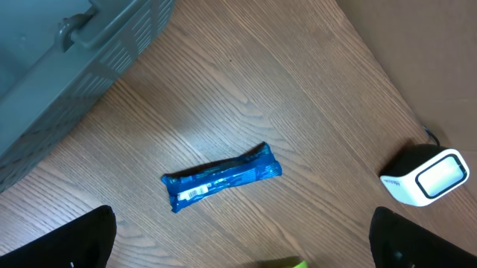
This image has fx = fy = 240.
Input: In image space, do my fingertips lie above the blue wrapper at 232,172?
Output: No
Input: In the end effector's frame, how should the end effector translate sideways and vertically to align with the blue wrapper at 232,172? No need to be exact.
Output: Left 1 centimeter and down 16 centimeters
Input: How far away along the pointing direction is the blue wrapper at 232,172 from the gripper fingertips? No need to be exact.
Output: About 26 centimeters
